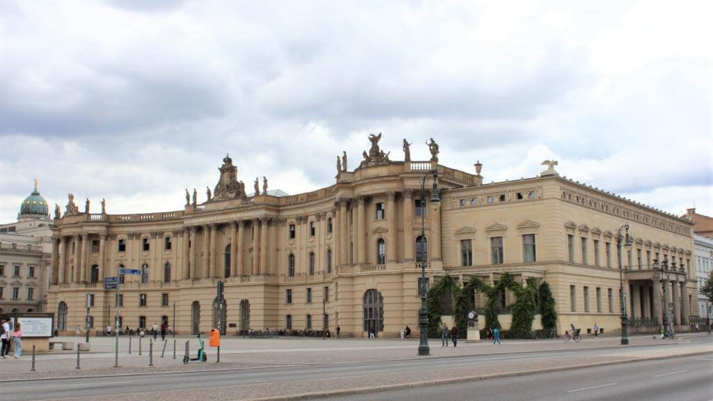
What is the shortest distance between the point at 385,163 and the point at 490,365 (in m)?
50.7

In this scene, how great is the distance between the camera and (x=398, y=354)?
41656 millimetres

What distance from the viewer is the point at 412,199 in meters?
76.8

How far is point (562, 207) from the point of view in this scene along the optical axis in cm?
7144

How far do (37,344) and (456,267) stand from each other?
140 feet

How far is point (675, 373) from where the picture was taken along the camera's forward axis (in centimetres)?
2603

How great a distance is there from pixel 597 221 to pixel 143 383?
62.0 m

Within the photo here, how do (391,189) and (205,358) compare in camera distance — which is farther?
(391,189)

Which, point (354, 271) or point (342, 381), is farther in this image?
point (354, 271)

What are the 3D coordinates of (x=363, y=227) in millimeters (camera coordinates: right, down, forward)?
(672, 2796, 79000)

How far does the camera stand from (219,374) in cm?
2884

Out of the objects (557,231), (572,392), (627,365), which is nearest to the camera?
(572,392)

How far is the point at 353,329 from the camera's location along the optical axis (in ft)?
261

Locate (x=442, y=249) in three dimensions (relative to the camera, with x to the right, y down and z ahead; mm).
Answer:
(8541, 4876, 77188)

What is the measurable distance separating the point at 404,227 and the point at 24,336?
4093cm

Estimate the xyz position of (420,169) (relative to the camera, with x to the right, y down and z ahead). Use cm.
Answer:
(633, -308, 7725)

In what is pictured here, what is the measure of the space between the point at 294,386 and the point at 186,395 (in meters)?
3.22

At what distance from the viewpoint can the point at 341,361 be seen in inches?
1437

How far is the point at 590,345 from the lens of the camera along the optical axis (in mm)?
52781

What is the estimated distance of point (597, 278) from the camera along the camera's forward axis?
76812mm

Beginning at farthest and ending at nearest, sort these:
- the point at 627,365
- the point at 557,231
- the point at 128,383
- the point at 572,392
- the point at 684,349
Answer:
the point at 557,231, the point at 684,349, the point at 627,365, the point at 128,383, the point at 572,392

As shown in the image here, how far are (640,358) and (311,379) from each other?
1600cm
